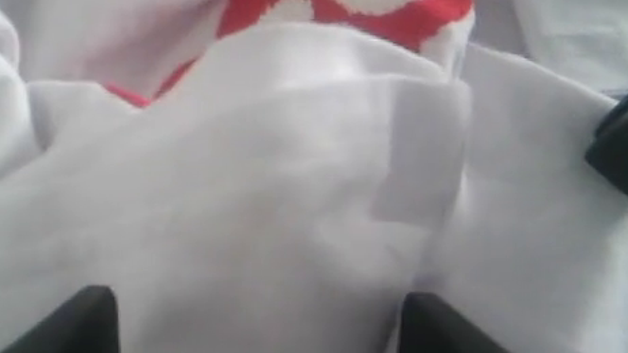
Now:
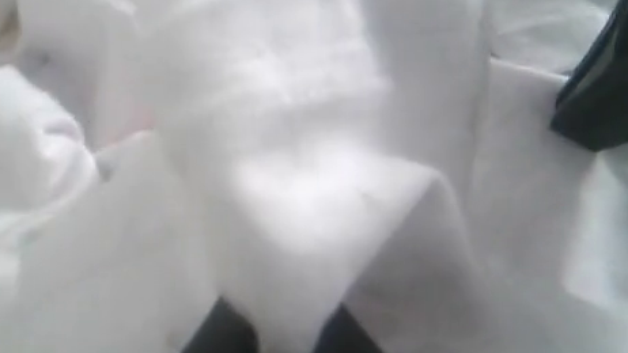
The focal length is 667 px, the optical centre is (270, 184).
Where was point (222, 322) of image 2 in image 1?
on the gripper
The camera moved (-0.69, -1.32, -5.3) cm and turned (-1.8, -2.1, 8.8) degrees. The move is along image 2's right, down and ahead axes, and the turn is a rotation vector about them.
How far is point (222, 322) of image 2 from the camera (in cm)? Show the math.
In image 1: it moves with the camera, so can't triangulate
Depth by eye ≈ 9.5 cm
